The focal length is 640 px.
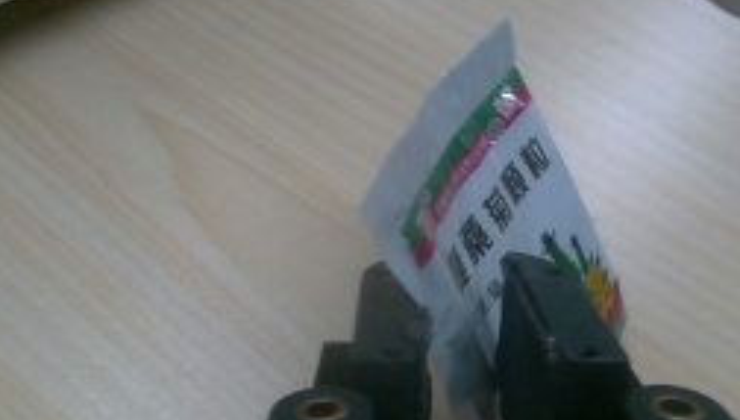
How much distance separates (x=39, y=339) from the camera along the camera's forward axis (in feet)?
0.427

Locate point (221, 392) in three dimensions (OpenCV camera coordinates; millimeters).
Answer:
(-30, 37, 128)

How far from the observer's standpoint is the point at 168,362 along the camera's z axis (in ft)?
0.430

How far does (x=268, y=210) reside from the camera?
0.535 ft

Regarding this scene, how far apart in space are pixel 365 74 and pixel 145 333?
10.9 cm

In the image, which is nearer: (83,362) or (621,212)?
(83,362)

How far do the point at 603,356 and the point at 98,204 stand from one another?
12.5 centimetres

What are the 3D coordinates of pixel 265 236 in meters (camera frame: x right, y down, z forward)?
(-0.025, 0.007, 0.157)

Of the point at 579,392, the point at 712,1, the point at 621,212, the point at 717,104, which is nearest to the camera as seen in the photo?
the point at 579,392

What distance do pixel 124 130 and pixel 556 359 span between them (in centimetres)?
13.7

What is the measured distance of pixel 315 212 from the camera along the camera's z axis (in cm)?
16.5

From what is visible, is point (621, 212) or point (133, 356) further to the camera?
point (621, 212)

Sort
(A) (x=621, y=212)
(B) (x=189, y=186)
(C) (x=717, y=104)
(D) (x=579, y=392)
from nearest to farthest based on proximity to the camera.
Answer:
1. (D) (x=579, y=392)
2. (B) (x=189, y=186)
3. (A) (x=621, y=212)
4. (C) (x=717, y=104)

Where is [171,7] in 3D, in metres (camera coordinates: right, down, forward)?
(-0.063, -0.064, 0.212)

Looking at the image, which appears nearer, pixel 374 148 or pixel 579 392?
pixel 579 392

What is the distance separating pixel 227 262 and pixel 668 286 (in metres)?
0.116

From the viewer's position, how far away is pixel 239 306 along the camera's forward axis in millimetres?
143

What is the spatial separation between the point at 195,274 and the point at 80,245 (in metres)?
0.027

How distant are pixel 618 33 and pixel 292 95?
139mm

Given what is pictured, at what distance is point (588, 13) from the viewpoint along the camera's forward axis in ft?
0.849

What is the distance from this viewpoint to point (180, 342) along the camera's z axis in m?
0.135

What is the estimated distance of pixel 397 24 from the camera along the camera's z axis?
0.228 meters

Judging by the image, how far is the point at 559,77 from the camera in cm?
22.5
